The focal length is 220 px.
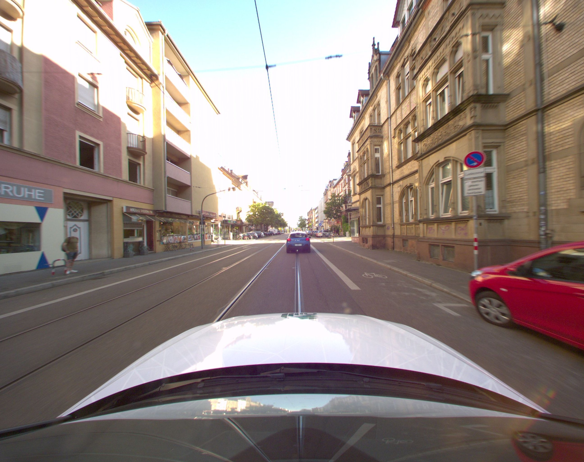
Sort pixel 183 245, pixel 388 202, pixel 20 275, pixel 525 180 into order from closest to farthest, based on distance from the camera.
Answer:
pixel 525 180 → pixel 20 275 → pixel 388 202 → pixel 183 245

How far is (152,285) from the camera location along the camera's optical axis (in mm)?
6622

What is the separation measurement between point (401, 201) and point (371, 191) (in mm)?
2611

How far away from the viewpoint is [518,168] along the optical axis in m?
6.50

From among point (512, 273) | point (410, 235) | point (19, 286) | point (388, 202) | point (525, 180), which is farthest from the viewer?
point (388, 202)

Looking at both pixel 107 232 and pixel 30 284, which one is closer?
pixel 30 284

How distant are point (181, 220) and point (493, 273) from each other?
2172 cm

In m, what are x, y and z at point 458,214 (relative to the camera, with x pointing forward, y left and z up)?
(7.84, -5.83, 0.54)

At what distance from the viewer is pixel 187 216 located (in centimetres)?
2177

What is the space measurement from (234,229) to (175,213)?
4149cm

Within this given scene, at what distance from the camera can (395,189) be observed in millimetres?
14800

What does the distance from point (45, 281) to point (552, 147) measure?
1580 centimetres

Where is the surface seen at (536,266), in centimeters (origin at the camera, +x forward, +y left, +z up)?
(305, -335, -51)

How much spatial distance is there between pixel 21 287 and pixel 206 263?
19.1 ft

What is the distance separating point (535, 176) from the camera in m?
6.05

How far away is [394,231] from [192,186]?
19083 mm

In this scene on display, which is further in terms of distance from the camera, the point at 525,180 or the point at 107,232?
the point at 107,232

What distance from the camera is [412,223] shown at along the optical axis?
12.7 metres

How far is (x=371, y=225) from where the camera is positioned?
16.4 metres

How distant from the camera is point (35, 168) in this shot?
939 cm

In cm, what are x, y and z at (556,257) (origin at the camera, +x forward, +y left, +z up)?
(323, -385, -41)

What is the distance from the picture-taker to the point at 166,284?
6639 mm

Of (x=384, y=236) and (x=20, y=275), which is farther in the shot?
(x=384, y=236)
